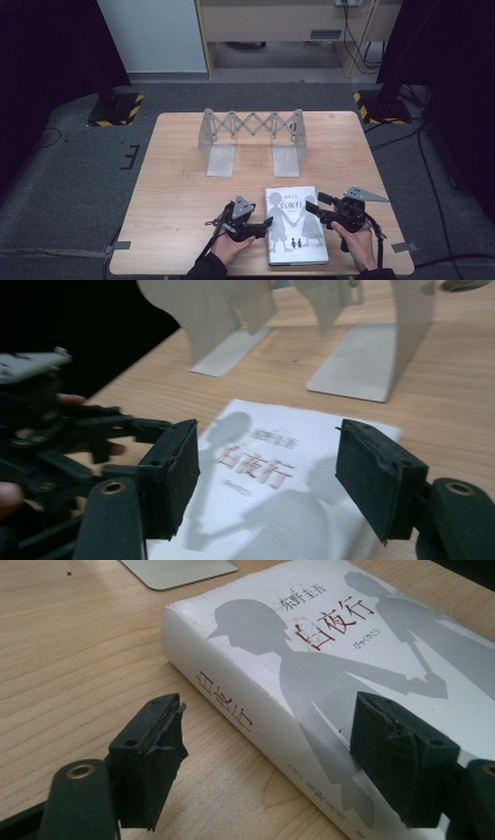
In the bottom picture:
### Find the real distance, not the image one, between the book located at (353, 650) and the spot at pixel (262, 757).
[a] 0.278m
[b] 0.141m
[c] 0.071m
[c]

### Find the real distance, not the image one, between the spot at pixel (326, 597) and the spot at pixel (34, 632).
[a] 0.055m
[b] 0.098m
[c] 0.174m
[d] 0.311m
[c]

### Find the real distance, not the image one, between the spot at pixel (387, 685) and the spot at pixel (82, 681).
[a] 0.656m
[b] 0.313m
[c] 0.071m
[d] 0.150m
[d]

